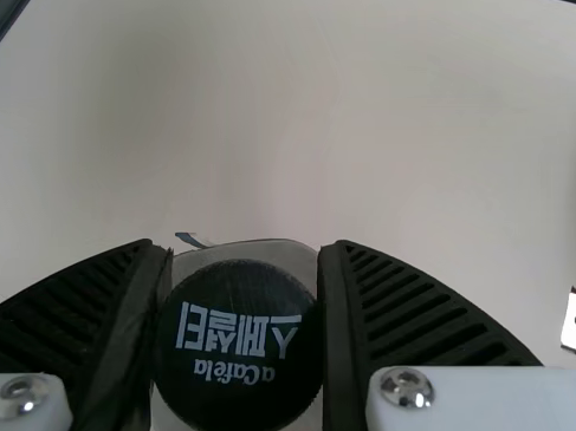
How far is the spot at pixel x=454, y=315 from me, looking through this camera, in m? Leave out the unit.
0.092

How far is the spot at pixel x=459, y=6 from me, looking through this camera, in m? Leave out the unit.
0.338

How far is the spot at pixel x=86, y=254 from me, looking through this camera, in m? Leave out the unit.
0.279

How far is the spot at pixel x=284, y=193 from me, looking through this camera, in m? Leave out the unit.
0.293

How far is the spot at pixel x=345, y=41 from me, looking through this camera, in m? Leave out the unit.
0.328

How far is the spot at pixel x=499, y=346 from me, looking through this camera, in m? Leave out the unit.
0.083

